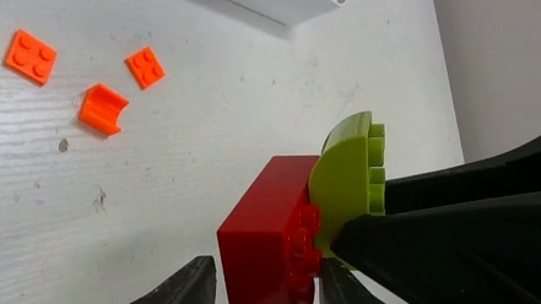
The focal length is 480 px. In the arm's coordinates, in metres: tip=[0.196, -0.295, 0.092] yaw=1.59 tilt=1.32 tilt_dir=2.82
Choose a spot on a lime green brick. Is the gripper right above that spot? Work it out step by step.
Lime green brick: at (347, 177)
Where the gripper would land: (273, 267)
Offset right in the picture ~ 0.010 m
Offset up in the picture ~ 0.027 m
Picture right, in the arm's axes = (cos(yaw), sin(yaw)) = (cos(1.59), sin(1.59)) = (-0.019, 1.000)
Picture up, in the arm's axes = (-sin(yaw), cos(yaw)) = (-1.000, -0.019)
Move = offset right * picture right + offset up * picture up = 0.010 * (-0.019, 1.000) + 0.027 * (-1.000, -0.019) = (-0.027, 0.009) m
Target = tip + move = (0.196, -0.295) + (-0.027, 0.009) = (0.169, -0.286) m
Length of the move = sqrt((-0.027)**2 + 0.009**2) = 0.028 m
Lined up (within 0.02 m)? 0.028 >= 0.02, so no
